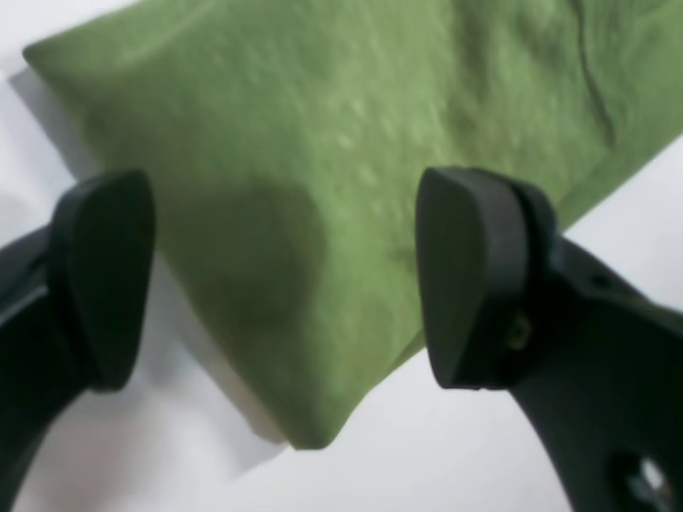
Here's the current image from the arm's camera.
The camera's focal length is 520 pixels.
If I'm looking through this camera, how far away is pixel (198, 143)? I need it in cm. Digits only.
15.8
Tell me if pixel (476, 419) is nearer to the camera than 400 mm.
Yep.
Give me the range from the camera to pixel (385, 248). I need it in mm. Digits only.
182
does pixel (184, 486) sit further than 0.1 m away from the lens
Yep.
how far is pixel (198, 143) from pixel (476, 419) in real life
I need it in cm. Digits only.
14.2
